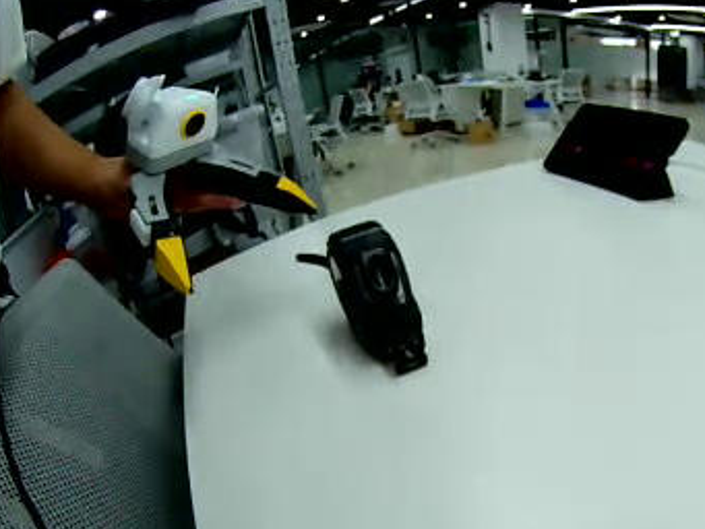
The scene depth at the spot at (528, 143) is 11.9 ft.
Measured from the camera, the spot at (470, 275) is 1.2 ft away.
Comparing the spot at (693, 447) with the spot at (362, 52), the object at greater depth is the spot at (362, 52).
The distance between the lens and the spot at (437, 17) is 17.9 ft.
